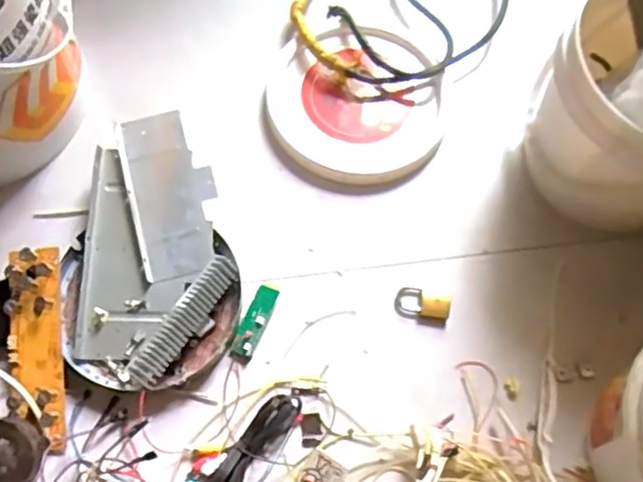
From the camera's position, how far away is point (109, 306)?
71.4 centimetres

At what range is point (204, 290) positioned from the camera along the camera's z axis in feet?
2.315

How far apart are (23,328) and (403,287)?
0.400m

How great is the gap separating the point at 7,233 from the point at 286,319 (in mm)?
338

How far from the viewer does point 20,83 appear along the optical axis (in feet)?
2.218

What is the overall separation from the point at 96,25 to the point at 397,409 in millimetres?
613

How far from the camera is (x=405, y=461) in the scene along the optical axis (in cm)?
67.1

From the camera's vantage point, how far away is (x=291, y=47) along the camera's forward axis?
84.0 cm

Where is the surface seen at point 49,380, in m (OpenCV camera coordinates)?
(-0.273, 0.140, 0.676)

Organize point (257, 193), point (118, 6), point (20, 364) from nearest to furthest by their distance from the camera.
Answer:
point (20, 364) < point (257, 193) < point (118, 6)

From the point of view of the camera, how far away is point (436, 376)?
0.716 m

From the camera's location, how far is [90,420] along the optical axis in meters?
0.682

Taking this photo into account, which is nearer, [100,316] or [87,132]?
[100,316]

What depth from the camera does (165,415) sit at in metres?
0.683

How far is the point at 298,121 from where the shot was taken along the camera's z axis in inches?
31.68

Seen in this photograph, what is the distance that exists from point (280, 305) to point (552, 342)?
0.293 meters

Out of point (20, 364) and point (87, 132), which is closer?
point (20, 364)

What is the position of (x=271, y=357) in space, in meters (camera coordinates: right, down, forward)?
(-0.053, 0.124, 0.714)

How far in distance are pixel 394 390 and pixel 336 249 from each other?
6.67 inches

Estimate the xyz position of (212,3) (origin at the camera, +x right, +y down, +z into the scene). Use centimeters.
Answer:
(-14.5, -31.7, 89.8)

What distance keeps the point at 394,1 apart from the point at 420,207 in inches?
12.75

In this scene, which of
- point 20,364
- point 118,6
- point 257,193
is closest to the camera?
point 20,364

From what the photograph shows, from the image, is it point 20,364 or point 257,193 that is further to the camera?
point 257,193
